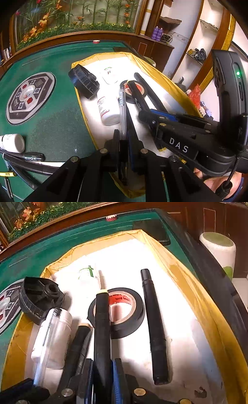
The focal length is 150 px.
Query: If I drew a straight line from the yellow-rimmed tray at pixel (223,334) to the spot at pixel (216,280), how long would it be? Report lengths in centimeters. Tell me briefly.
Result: Around 12.8 cm.
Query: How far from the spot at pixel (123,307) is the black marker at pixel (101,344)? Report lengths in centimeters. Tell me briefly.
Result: Roughly 6.5 cm in a straight line.
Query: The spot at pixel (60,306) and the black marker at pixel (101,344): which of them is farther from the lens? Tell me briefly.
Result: Looks like the spot at pixel (60,306).
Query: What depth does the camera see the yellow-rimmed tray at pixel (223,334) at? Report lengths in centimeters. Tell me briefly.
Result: Close to 8.3 cm.
